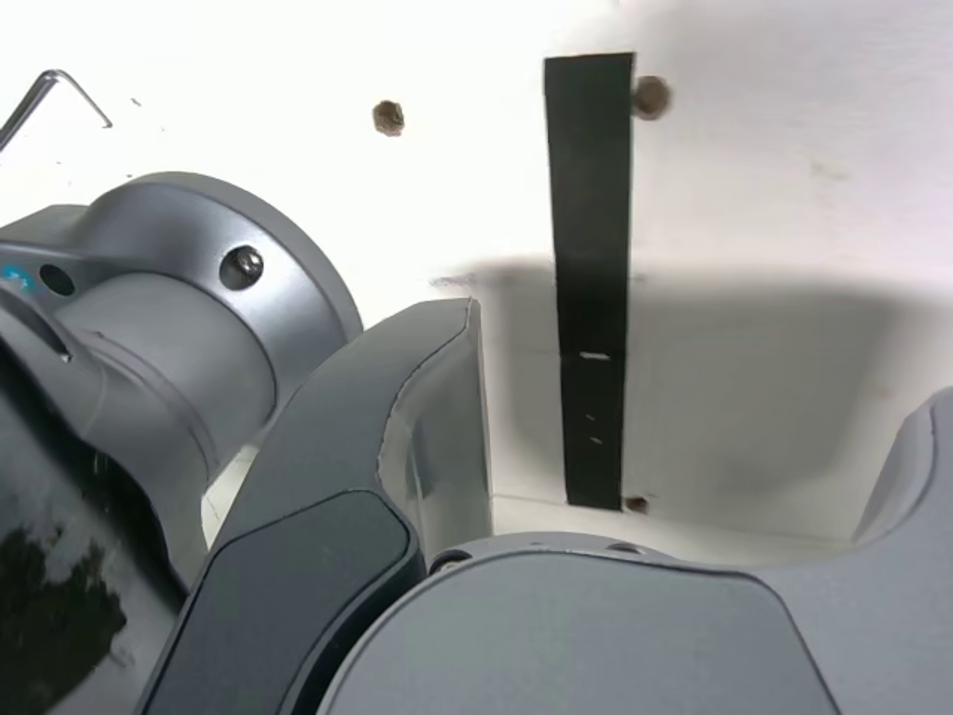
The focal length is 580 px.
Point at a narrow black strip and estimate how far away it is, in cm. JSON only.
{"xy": [587, 88], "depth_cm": 13.2}
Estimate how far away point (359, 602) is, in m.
0.062
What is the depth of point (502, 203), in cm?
15.3
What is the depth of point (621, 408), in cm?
18.3
